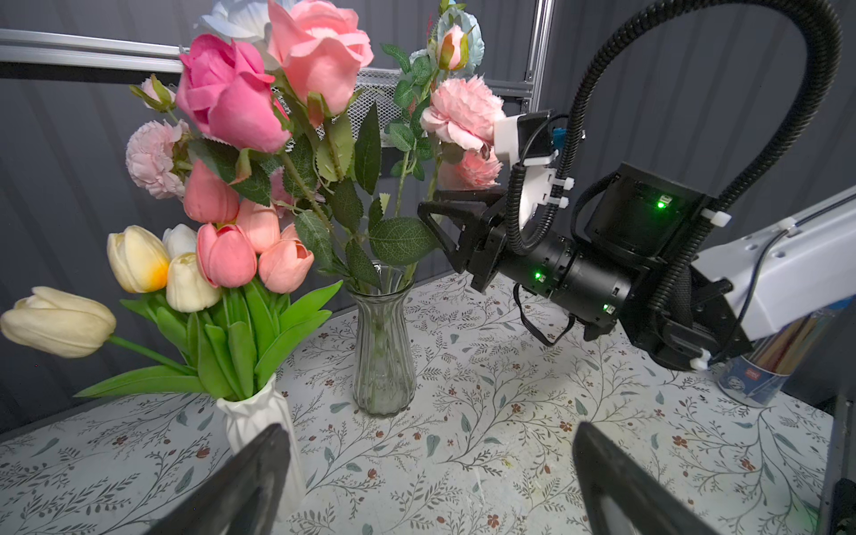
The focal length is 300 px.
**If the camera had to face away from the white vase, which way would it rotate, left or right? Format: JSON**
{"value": "right"}

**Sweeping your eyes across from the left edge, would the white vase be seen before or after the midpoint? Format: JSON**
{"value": "before"}

